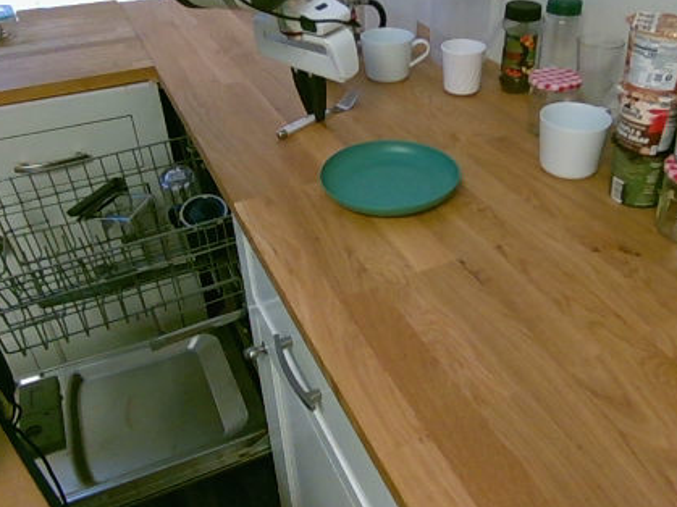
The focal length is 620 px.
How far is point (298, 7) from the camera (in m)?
0.901
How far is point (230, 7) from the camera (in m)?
0.837
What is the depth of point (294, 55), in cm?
98.5
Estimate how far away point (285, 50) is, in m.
0.995
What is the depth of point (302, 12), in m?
0.898
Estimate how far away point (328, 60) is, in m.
0.936
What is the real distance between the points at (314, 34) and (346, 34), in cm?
4.7
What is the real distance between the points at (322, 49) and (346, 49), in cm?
4.0
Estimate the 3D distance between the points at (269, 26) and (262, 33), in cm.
2.6
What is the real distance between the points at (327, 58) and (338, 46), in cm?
3.5
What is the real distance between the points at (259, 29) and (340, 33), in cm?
17.2
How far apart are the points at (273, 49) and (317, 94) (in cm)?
10.1
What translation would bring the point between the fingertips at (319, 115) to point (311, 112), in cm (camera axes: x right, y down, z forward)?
-1.2, -0.4, -0.9
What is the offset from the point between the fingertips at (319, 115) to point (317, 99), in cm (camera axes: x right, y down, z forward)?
0.3, -2.0, -4.4
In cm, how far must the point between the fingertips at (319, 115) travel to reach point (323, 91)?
5.7
